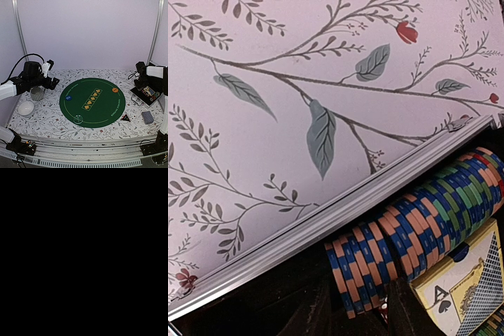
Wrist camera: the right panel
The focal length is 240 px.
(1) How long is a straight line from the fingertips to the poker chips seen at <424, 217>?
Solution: Approx. 4.2 centimetres
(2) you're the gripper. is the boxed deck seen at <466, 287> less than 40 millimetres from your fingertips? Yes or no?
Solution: No
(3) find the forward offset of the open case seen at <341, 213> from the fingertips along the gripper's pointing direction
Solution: Approx. 1.9 centimetres
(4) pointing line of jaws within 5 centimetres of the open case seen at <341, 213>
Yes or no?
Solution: Yes
